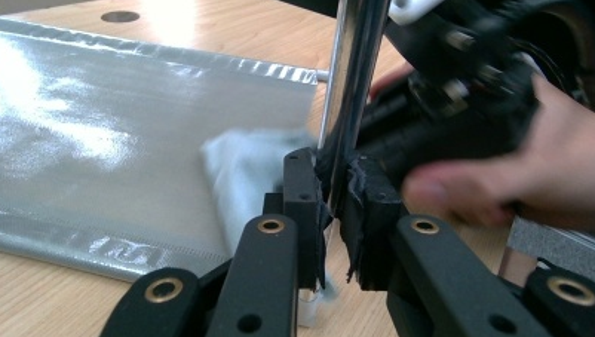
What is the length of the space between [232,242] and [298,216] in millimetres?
106

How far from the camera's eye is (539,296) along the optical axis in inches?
2.18

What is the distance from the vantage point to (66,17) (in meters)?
0.42

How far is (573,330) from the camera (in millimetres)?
49

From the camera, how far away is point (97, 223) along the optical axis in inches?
7.30

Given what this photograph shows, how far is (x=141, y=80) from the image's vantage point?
311 millimetres

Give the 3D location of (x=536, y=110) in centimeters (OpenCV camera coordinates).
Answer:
(10.7, -2.6, 14.4)

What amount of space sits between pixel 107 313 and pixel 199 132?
0.15 meters

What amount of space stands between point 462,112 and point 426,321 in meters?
0.10

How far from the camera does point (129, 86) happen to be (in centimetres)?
30.2

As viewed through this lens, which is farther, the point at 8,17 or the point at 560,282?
the point at 8,17

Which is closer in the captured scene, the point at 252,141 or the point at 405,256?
the point at 405,256

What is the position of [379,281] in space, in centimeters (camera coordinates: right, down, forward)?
(2.1, 2.9, 8.2)

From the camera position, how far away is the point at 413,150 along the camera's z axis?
0.480ft

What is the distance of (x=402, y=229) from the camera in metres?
0.07

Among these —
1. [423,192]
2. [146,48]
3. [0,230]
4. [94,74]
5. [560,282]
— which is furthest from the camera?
[146,48]

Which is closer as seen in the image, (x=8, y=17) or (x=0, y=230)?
(x=0, y=230)

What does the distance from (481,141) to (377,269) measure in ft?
0.30

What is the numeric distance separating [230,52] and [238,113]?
132mm

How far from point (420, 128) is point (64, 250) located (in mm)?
195

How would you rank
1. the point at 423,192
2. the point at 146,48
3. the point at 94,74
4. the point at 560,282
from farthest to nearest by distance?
the point at 146,48, the point at 94,74, the point at 423,192, the point at 560,282

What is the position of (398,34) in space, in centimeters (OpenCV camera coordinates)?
(4.2, -5.6, 13.6)

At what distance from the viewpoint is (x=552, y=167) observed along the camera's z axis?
14.5 centimetres
